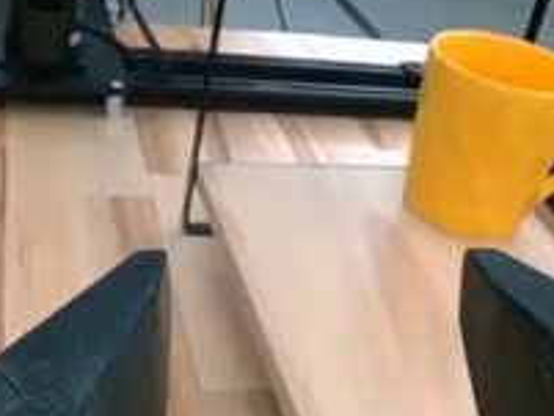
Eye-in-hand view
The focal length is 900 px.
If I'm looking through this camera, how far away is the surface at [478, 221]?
The camera sees the surface at [478, 221] at a depth of 51.1 centimeters.

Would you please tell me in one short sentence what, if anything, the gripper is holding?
The gripper is not holding anything.

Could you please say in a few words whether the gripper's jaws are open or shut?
They are open.

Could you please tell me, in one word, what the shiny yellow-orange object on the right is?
Mug

